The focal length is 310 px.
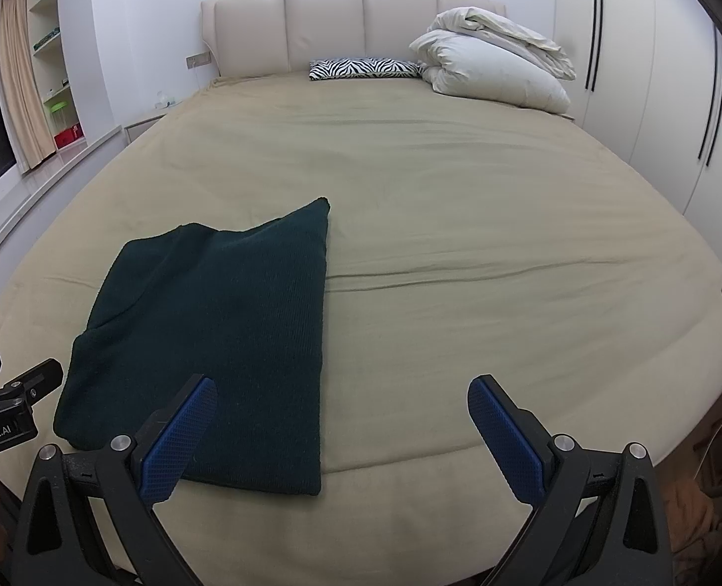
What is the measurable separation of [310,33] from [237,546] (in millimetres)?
1937

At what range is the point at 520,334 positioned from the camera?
0.836ft

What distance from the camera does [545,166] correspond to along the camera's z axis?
528mm

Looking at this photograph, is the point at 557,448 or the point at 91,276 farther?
the point at 91,276

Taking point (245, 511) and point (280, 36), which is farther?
point (280, 36)

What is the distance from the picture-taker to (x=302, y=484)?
0.556ft

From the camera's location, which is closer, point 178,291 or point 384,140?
point 178,291

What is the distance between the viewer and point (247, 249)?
0.306 metres

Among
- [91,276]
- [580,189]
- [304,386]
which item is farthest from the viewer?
[580,189]

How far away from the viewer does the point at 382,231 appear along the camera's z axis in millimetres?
354

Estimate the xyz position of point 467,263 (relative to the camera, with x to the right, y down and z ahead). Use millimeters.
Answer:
(114, -31, 316)

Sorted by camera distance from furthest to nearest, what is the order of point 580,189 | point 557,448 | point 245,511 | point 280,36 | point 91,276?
point 280,36 → point 580,189 → point 91,276 → point 245,511 → point 557,448

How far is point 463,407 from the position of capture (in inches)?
8.34

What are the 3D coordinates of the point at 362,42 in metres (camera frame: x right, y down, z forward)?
(0.027, -1.381, 1.283)

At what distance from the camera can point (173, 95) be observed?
1486mm

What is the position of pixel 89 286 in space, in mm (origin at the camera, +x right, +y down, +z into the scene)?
(-375, -11, 302)

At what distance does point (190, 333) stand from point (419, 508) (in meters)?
0.228

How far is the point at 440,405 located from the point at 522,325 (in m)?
0.119

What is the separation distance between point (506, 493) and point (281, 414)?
0.565ft

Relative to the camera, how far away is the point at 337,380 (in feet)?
0.750

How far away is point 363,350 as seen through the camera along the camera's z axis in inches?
9.73

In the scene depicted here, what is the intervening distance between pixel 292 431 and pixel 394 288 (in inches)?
6.34

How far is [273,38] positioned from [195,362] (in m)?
1.815
